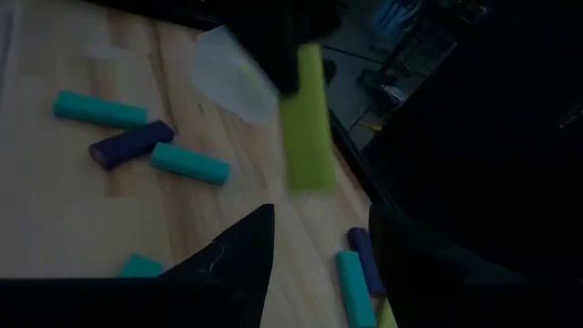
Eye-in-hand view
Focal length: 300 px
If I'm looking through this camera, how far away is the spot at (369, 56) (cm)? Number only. 376.2
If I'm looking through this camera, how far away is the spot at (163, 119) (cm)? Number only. 33.3
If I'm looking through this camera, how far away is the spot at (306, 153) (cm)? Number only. 15.8
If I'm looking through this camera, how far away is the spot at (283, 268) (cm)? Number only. 28.2
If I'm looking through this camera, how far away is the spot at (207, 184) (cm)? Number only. 30.3
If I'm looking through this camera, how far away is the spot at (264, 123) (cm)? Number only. 41.8
